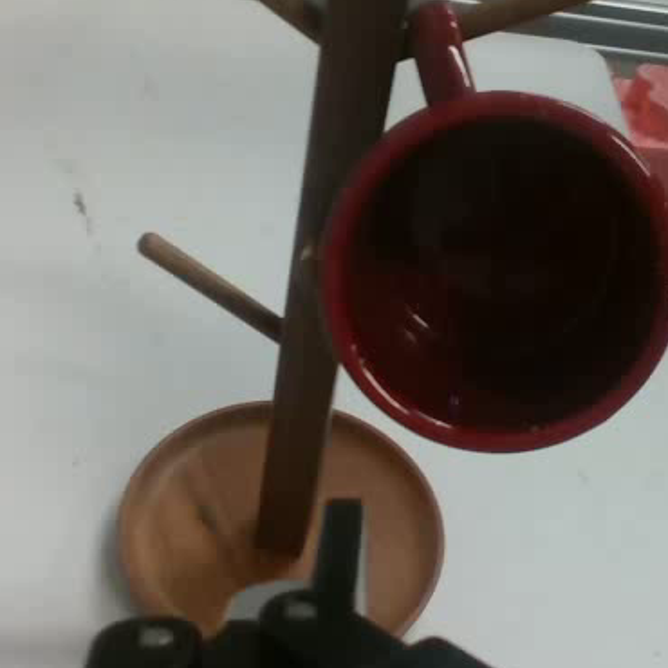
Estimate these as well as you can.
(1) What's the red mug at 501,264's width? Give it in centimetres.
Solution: 9.6 centimetres
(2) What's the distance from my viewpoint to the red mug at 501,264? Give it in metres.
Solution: 0.375 metres
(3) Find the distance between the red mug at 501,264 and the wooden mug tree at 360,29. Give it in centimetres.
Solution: 10.4 centimetres
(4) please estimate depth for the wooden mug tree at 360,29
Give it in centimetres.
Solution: 30.4 centimetres
